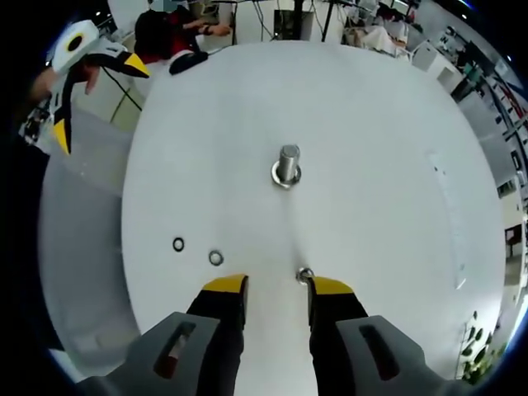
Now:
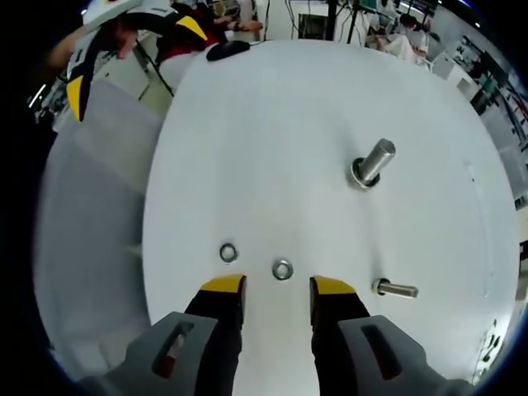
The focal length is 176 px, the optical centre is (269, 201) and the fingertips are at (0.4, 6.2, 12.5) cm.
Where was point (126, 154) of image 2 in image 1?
[105, 171]
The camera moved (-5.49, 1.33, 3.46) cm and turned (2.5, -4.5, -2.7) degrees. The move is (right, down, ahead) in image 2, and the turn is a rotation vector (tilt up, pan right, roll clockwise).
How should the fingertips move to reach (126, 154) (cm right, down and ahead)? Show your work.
Match in image 1: (105, 171)
Lens distortion: too large to triangulate
Estimated depth ≈ 18.5 cm
Right of the camera ≈ -20.8 cm
Down from the camera ≈ -6.8 cm
Offset = (right, down, depth) − fingertips = (-20.8, -6.8, 18.5) − (0.4, 6.2, 12.5) = (-21.2, -13.0, 6.0) cm
Would the fingertips close on that exact spot? no
